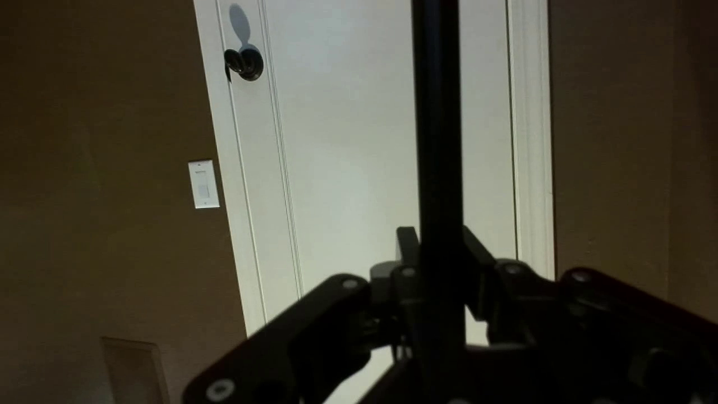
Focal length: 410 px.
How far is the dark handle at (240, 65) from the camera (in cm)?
86.3
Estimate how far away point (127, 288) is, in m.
1.18
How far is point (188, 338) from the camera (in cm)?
112.9
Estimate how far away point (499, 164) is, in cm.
74.4
